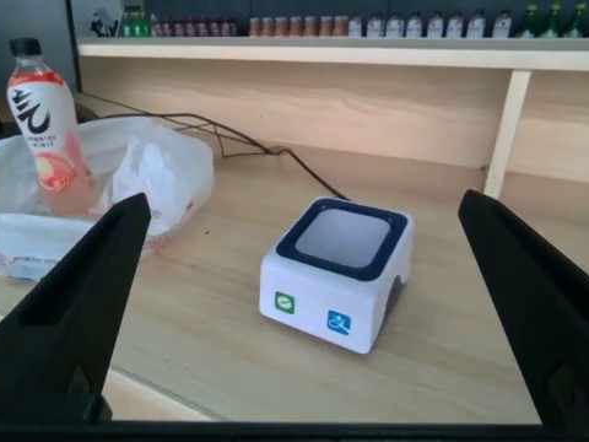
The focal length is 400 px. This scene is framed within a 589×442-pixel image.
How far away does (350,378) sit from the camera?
29.6 cm

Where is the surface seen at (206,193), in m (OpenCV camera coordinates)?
(-0.105, -0.033, 0.479)

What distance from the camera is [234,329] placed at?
342 millimetres

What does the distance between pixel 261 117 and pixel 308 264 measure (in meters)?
0.481

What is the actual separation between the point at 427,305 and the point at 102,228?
318 mm

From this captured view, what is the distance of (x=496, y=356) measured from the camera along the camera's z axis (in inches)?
12.16

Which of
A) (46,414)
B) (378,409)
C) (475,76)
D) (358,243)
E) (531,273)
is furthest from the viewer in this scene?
(475,76)

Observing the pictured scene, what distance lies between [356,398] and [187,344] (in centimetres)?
14.2

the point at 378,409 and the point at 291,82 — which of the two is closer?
the point at 378,409

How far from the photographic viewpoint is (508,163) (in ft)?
1.890

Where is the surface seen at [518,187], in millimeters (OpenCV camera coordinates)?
(296, -45, 540)

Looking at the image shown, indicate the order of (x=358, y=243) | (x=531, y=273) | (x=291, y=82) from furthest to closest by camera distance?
(x=291, y=82) → (x=358, y=243) → (x=531, y=273)

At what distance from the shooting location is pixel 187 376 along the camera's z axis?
0.303 metres

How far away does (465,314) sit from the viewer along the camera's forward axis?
347 millimetres

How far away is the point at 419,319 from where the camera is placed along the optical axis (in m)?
0.344

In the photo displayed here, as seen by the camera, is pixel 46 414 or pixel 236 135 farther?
pixel 236 135

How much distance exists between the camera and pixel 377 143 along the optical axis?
0.662m

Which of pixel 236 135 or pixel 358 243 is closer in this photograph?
pixel 358 243

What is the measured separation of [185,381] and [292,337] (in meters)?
0.090

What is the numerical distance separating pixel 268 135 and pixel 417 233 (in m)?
0.383

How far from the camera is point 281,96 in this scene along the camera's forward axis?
0.696 meters

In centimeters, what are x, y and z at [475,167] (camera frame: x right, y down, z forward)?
(27.1, -8.0, 60.9)

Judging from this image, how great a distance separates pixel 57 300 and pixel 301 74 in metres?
0.640
